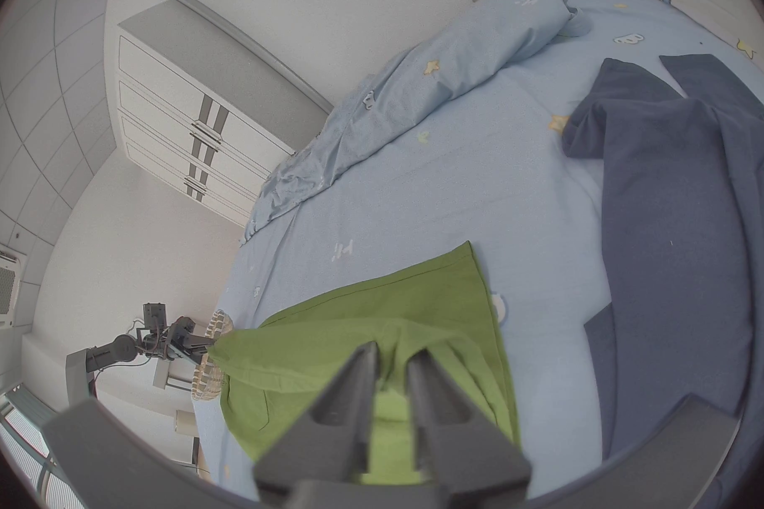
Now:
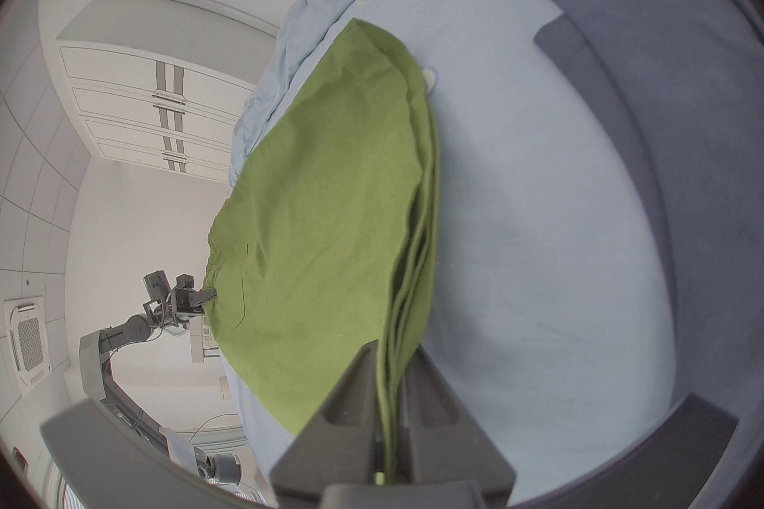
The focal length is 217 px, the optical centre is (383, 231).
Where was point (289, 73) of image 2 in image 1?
[336, 171]
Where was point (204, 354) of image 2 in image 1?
[167, 382]
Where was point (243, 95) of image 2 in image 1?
[278, 155]
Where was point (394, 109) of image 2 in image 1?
[472, 343]
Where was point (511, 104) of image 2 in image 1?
[552, 370]
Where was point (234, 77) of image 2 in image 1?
[273, 136]
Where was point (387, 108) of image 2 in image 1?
[465, 336]
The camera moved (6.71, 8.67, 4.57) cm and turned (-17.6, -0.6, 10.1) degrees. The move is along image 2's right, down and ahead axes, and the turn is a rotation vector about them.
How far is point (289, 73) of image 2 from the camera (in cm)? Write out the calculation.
In image 1: (336, 171)
Lens distortion: too large to triangulate
Estimated depth: about 39.3 cm
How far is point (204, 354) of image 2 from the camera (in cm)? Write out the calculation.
In image 1: (167, 382)
Lens distortion: too large to triangulate
Estimated depth: about 229.7 cm
